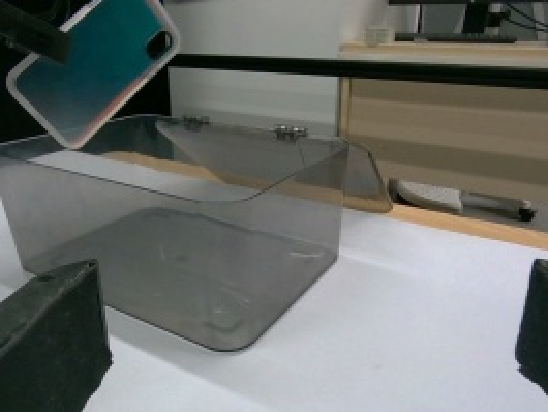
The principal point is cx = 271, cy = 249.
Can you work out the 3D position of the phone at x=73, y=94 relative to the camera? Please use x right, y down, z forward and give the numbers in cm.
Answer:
-16.1, -12.6, 36.4
